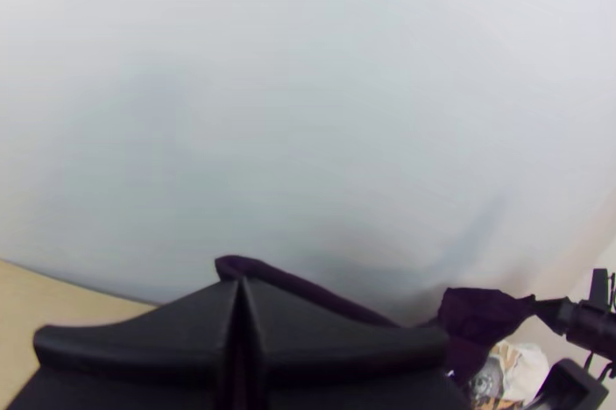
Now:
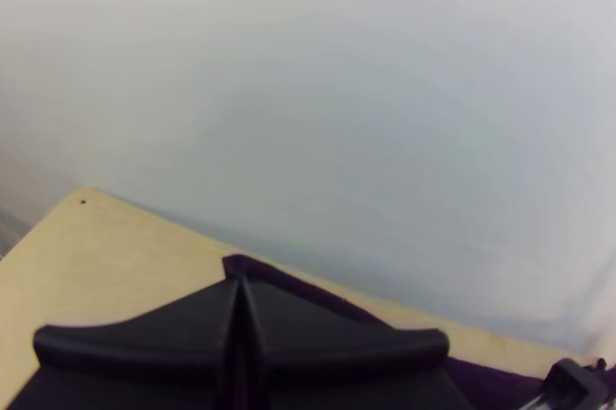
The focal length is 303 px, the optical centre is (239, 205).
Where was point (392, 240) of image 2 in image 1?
[168, 275]
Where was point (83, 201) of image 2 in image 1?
out of view
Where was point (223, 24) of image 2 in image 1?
[19, 169]
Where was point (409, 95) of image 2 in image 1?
[135, 195]
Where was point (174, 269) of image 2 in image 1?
[38, 307]
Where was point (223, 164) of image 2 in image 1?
[49, 242]
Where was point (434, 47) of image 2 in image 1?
[142, 163]
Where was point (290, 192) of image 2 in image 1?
[90, 254]
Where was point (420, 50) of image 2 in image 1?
[132, 167]
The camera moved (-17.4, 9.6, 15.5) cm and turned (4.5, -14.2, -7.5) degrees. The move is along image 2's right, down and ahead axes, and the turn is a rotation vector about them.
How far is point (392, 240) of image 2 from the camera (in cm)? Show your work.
Match in image 1: (168, 275)
Lens distortion: too large to triangulate
Depth: about 29.0 cm
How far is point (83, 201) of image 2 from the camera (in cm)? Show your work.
Match in image 1: out of view, so can't triangulate
Depth: about 32.5 cm
